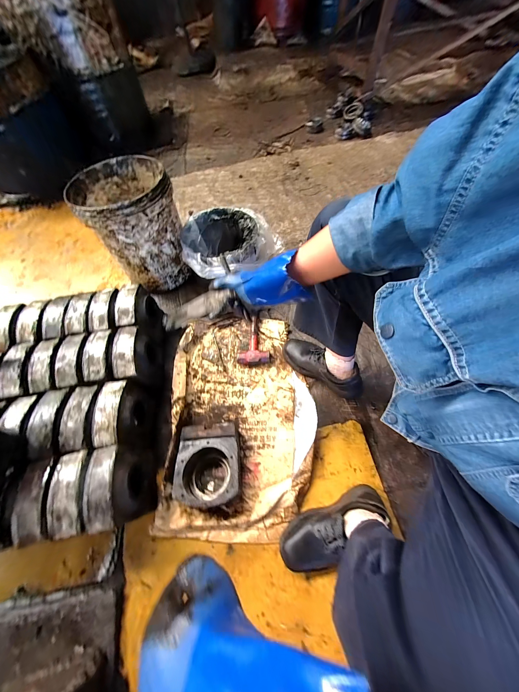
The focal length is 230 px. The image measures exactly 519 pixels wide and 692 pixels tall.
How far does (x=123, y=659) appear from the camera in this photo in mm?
489

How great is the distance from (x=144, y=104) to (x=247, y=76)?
0.673m

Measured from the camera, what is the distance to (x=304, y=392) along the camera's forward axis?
0.717 metres

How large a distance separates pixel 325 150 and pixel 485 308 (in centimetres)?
147.2

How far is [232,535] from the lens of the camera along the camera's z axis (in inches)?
23.00

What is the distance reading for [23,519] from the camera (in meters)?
0.458

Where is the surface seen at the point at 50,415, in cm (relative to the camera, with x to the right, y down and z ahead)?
(-49.9, 16.5, 55.6)

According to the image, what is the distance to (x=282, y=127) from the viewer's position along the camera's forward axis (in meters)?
1.324

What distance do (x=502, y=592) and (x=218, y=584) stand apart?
0.258m

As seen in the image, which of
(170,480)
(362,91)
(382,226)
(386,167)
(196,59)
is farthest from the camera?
(196,59)

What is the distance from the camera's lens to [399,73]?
124.4 centimetres

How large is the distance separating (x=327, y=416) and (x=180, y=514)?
1.519 ft

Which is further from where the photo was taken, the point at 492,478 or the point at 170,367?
the point at 170,367

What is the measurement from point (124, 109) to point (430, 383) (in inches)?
73.38

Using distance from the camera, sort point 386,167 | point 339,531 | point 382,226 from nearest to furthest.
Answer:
point 382,226 < point 339,531 < point 386,167

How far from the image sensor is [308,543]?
1.743 feet

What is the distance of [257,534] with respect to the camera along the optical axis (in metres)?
0.577

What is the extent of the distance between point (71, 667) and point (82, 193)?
1.156 meters

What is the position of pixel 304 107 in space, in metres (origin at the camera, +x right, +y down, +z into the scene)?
(0.268, -1.412, 1.377)

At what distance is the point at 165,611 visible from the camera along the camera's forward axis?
19.4cm

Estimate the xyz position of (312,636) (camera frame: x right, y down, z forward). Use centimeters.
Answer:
(11.5, 63.5, 51.0)

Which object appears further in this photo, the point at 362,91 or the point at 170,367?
the point at 362,91

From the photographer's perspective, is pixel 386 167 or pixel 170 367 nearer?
pixel 170 367
